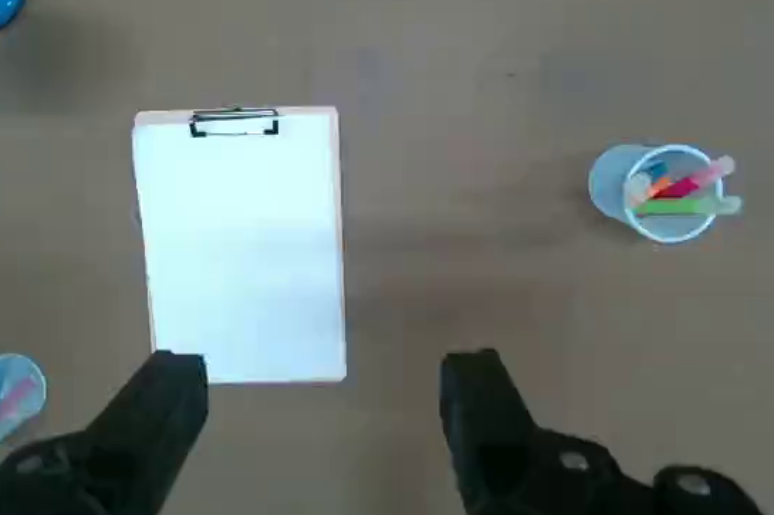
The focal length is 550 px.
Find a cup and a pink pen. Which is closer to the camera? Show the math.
Cup: at (618, 162), depth ≈ 54.2 cm
Pink pen: at (722, 168), depth ≈ 48.3 cm
Compare the depths: 48.3 < 54.2
Closer to the camera: pink pen
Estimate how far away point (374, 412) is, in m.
0.628
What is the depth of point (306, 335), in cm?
61.6
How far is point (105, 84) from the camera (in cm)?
59.1
